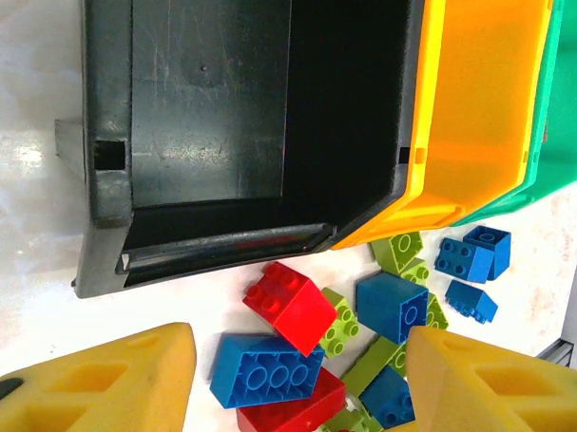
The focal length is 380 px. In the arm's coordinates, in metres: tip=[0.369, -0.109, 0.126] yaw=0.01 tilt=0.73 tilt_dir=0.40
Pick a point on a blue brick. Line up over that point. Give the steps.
Blue brick: at (259, 370)
Going straight down, the gripper lands at: (188, 268)
Offset right in the image: about 0.047 m
Offset up in the image: about -0.079 m
Image right, in the arm's axes = (cos(yaw), sin(yaw)) = (cos(0.01), sin(0.01)) = (1.000, 0.010)
Image up, in the arm's axes = (-sin(yaw), cos(yaw)) = (-0.010, 1.000)
Move = offset right * image right + offset up * image up = 0.047 * (1.000, 0.010) + (-0.079) * (-0.010, 1.000) = (0.048, -0.079) m
Target = tip + move = (0.369, -0.109) + (0.048, -0.079) = (0.417, -0.188) m
Distance to move = sqrt(0.048^2 + (-0.079)^2) = 0.092 m
Lined up to begin with (within 0.02 m)? 0.092 >= 0.02, so no
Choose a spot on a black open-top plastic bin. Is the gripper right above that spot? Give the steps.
Black open-top plastic bin: at (250, 100)
Going straight down, the gripper lands at: (188, 268)
Offset right in the image: about 0.054 m
Offset up in the image: about 0.067 m
Image right, in the arm's axes = (cos(yaw), sin(yaw)) = (cos(0.01), sin(0.01)) = (1.000, 0.010)
Image up, in the arm's axes = (-sin(yaw), cos(yaw)) = (-0.010, 1.000)
Move = offset right * image right + offset up * image up = 0.054 * (1.000, 0.010) + 0.067 * (-0.010, 1.000) = (0.053, 0.068) m
Target = tip + move = (0.369, -0.109) + (0.053, 0.068) = (0.422, -0.041) m
Distance to move = sqrt(0.053^2 + 0.068^2) = 0.086 m
Lined up (within 0.02 m)? 0.086 >= 0.02, so no
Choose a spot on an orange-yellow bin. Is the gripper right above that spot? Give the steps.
Orange-yellow bin: at (470, 133)
Going straight down, the gripper lands at: (188, 268)
Offset right in the image: about 0.198 m
Offset up in the image: about 0.051 m
Image right, in the arm's axes = (cos(yaw), sin(yaw)) = (cos(0.01), sin(0.01)) = (1.000, 0.010)
Image up, in the arm's axes = (-sin(yaw), cos(yaw)) = (-0.010, 1.000)
Move = offset right * image right + offset up * image up = 0.198 * (1.000, 0.010) + 0.051 * (-0.010, 1.000) = (0.197, 0.053) m
Target = tip + move = (0.369, -0.109) + (0.197, 0.053) = (0.566, -0.056) m
Distance to move = sqrt(0.197^2 + 0.053^2) = 0.204 m
Lined up (within 0.02 m)? 0.204 >= 0.02, so no
